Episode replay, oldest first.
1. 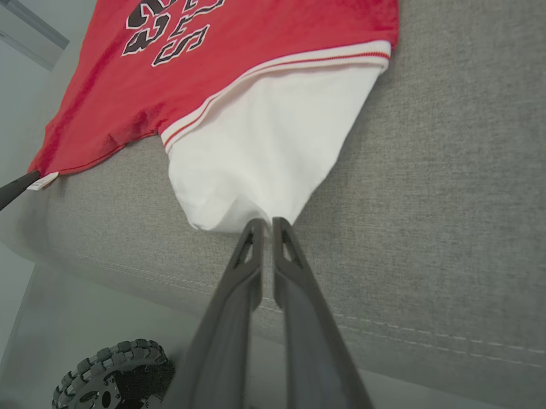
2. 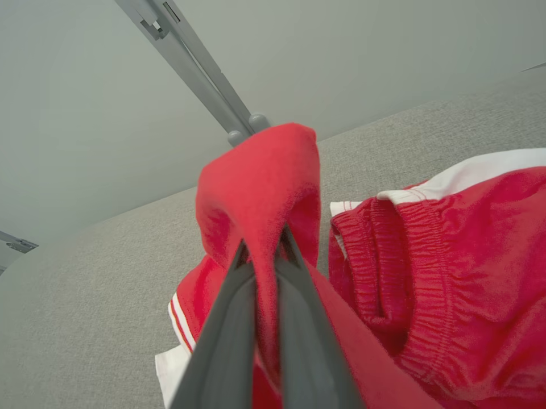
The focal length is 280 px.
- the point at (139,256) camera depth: 29.3 cm
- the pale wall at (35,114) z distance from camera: 54.1 cm
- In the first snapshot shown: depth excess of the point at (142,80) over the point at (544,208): 16.9 cm
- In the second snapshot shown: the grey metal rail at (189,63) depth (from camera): 49.5 cm
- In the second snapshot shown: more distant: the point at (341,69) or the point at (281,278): The point at (341,69)
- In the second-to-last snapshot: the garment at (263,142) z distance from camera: 14.7 cm
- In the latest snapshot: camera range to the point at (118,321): 25.9 cm
